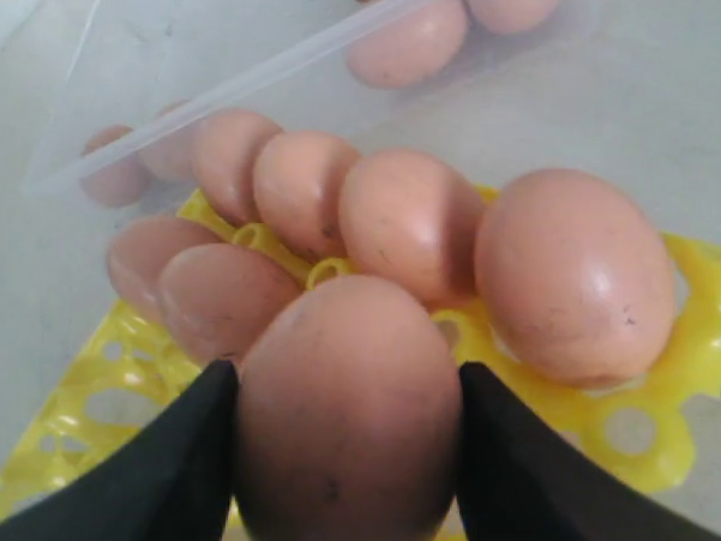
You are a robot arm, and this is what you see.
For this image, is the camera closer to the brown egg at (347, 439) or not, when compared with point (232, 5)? Yes
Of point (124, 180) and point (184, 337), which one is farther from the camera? Point (124, 180)
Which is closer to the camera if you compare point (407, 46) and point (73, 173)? Point (407, 46)
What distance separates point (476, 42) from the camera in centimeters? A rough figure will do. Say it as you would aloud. Twenty-four centimetres
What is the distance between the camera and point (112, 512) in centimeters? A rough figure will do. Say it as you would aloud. Seven centimetres
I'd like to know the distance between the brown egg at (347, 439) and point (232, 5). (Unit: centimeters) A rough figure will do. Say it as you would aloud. Forty-three centimetres
